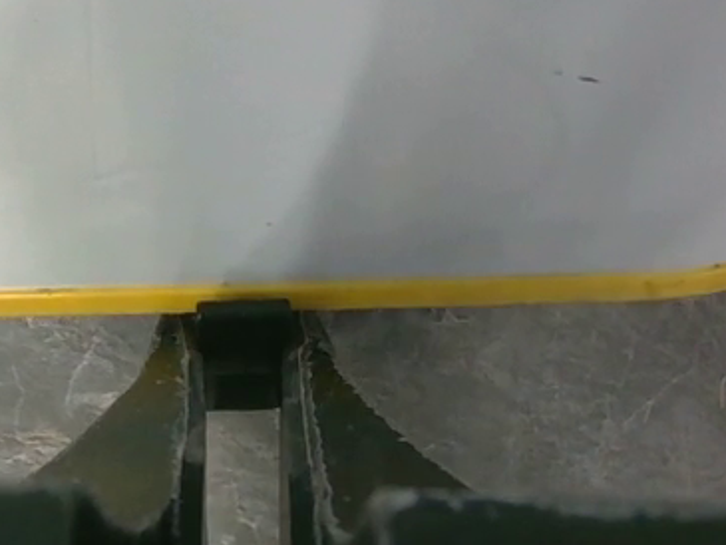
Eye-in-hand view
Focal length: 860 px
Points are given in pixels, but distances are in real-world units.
dist the point at column 347, row 16 to the point at column 183, row 10: 0.021 m
dist the point at column 557, row 283 to the point at column 104, row 36: 0.081 m
dist the point at column 76, row 245 to the point at column 158, row 363: 0.029 m
range to the point at column 104, row 36: 0.108 m
the point at column 305, row 305 depth estimate: 0.141 m
the point at column 158, row 363 z distance from camera: 0.110 m
the point at column 557, row 283 distance from lens: 0.144 m
the point at column 347, row 16 camera depth: 0.111 m
